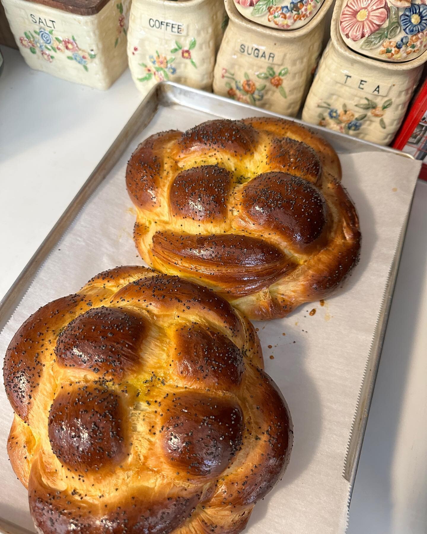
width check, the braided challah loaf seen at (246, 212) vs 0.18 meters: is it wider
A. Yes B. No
A
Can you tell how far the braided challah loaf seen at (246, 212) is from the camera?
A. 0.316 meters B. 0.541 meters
B
